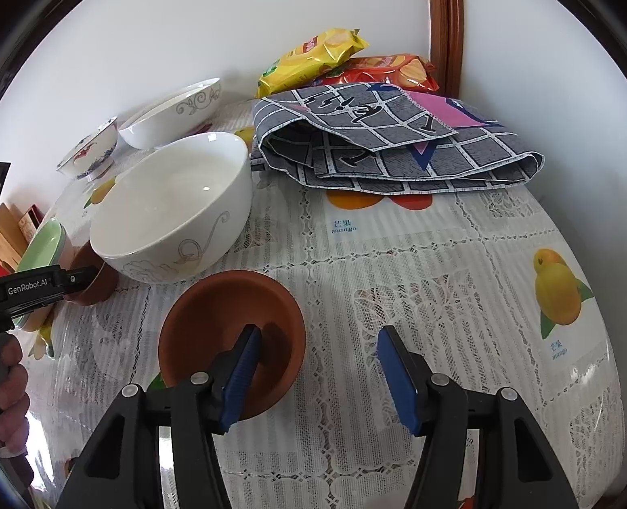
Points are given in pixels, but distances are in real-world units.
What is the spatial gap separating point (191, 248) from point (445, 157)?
0.20 metres

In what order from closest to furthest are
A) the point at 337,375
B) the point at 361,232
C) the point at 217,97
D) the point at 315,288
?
the point at 337,375 → the point at 315,288 → the point at 361,232 → the point at 217,97

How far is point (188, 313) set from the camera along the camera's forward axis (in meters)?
0.11

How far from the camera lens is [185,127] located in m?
0.30

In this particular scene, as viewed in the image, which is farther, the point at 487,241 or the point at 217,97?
the point at 217,97

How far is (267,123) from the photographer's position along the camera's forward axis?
0.500 ft

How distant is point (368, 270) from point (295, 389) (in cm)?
7.9

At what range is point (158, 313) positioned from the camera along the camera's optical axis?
0.470 ft

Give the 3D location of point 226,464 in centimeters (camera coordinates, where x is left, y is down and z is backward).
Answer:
(4.4, 10.3, -8.4)

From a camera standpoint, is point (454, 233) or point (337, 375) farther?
point (454, 233)

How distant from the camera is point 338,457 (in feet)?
0.28

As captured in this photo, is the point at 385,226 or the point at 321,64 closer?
the point at 385,226

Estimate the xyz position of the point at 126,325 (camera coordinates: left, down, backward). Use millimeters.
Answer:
(139, 50, -140)

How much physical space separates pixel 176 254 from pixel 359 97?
0.772ft

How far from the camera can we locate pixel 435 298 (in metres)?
0.13

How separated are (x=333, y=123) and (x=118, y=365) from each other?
260 mm

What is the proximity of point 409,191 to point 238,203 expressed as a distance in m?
0.12

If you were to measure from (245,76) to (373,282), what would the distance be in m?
0.49

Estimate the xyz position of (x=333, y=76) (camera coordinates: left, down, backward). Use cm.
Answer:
(-2.8, -27.2, -30.6)

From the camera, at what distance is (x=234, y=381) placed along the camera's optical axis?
2.82 inches

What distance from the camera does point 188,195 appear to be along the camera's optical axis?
0.591ft

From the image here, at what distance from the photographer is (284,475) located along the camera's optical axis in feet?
0.27

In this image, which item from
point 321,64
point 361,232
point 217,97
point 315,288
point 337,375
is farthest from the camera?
point 217,97
